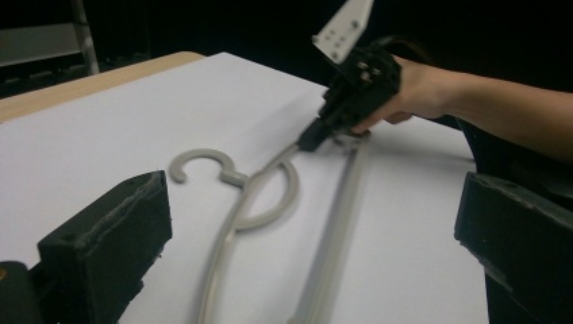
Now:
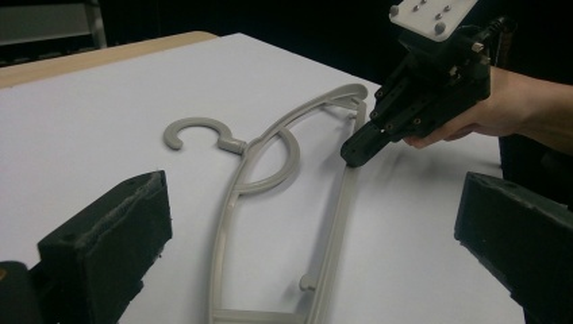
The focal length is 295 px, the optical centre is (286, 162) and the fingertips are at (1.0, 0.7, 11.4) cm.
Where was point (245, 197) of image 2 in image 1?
[241, 234]
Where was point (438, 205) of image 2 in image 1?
[428, 206]
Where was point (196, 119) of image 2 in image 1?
[200, 150]
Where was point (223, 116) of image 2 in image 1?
[225, 147]
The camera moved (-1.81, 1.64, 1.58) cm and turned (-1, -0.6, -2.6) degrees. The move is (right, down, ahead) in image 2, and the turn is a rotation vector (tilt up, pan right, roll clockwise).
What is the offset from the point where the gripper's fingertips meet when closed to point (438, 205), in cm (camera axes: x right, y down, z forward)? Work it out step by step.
In image 1: (428, 206)
Lens distortion: small
With the camera's turn undone = (428, 206) rotated by (1, 0.6, 2.6) degrees = (429, 207)
Parallax in x = 429 - 438 = -9 px, too small to triangulate
Depth ≈ 29.0 cm
Right of the camera ≈ 15.1 cm
Down from the camera ≈ 4.3 cm
Offset = (right, down, depth) - fingertips = (15.1, 4.3, 29.0) - (1.0, 0.7, 11.4) = (14.1, 3.6, 17.6) cm
Would the fingertips close on that exact spot? no
